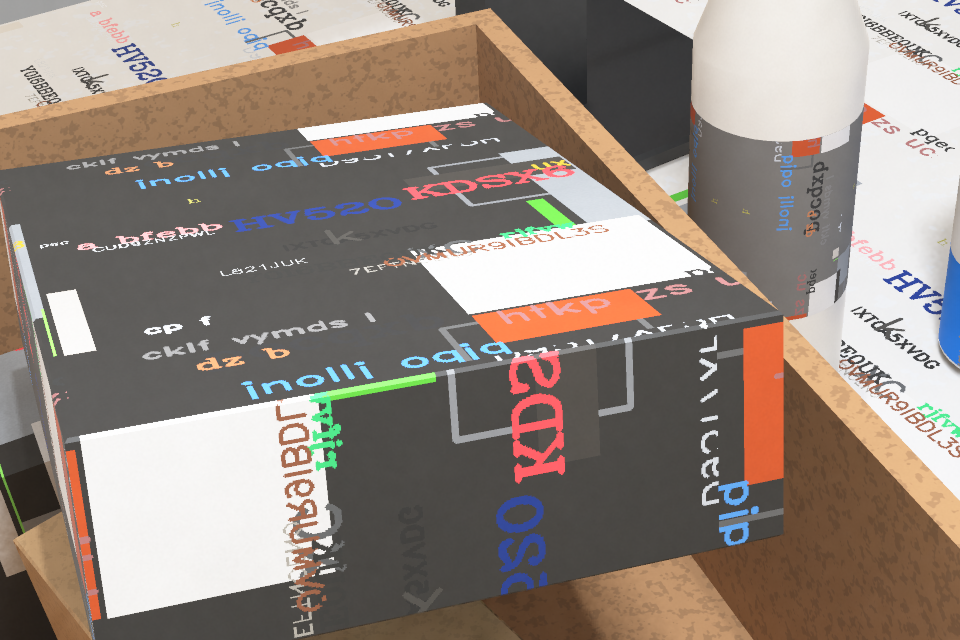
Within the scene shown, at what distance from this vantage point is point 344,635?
1.532 feet

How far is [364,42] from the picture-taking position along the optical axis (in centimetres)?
67.1

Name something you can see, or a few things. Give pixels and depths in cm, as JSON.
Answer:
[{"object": "box", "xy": [377, 376], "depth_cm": 38.4}]

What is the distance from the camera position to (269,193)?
514mm

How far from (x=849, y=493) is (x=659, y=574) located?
0.128 metres

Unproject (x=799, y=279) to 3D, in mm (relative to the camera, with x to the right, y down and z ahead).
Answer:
(114, -14, 645)

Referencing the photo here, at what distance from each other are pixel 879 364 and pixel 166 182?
0.999 feet

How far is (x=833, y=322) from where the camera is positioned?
0.668 m

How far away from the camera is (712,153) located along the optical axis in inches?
24.69

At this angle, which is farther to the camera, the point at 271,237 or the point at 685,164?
the point at 685,164

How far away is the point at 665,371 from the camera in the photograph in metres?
0.401

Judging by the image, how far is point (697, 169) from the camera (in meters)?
0.640

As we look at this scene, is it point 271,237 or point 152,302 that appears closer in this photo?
point 152,302

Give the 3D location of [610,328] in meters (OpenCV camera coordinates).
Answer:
(0.029, 0.002, 0.402)

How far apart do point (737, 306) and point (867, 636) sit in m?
0.137

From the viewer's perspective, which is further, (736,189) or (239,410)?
(736,189)

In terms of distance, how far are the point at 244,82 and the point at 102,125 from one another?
0.175 ft

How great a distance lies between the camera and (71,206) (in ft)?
1.685
